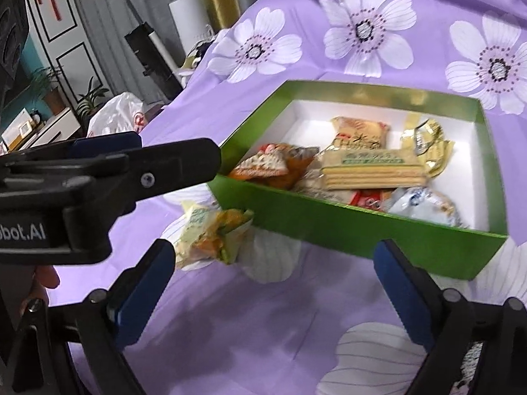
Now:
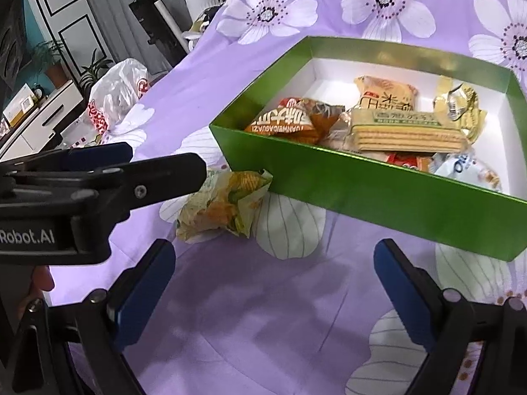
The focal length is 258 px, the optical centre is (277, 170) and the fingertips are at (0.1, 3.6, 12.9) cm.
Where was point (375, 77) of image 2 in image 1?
[349, 117]
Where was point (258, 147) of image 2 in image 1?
[241, 190]
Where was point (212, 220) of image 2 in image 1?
[203, 251]
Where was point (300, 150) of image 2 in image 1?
[275, 194]
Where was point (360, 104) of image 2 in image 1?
[333, 144]
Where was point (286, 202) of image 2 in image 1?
[266, 235]
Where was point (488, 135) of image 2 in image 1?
[456, 163]
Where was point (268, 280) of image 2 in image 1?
[251, 302]
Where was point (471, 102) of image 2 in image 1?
[437, 136]
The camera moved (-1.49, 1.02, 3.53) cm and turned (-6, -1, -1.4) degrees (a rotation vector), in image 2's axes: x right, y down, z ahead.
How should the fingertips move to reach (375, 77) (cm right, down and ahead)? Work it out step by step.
Match in image 1: (349, 117)
Lens distortion: too large to triangulate
Estimated depth ~ 29.6 cm
Right of the camera ~ 12.5 cm
Down from the camera ~ -11.9 cm
Offset = (right, down, depth) - fingertips = (12.5, -11.9, 29.6) - (0.1, 3.6, 12.9) = (12.4, -15.5, 16.7) cm
Is that point where the fingertips would close? no
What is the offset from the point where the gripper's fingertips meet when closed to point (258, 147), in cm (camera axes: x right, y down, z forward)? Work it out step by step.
Match in image 1: (241, 190)
Lens distortion: small
Without the rotation = (241, 190) rotated by (6, 1, 1.4) degrees = (246, 162)
Disparity in y = 162 - 147 = 15 px
Pixels from centre = 162 - 170 = -8 px
Depth = (focal length * move down - pixels from centre * move ahead) / disparity = (258 * 1.02 - (-8) * 3.53) / 15 = (263.16 - (-28.24)) / 15 = 291.4 / 15 = 19.4 cm
Right of the camera = (x - centre x) * depth / focal length = (258 - 277) * 19.4 / 258 = -1.4 cm
Down from the camera = (y - centre y) * depth / focal length = (147 - 170) * 19.4 / 258 = -1.7 cm
Offset = (right, down, depth) - fingertips = (-1.4, -1.7, 19.4) - (0.1, 3.6, 12.9) = (-1.5, -5.3, 6.5) cm
Is that point where the fingertips would close? no
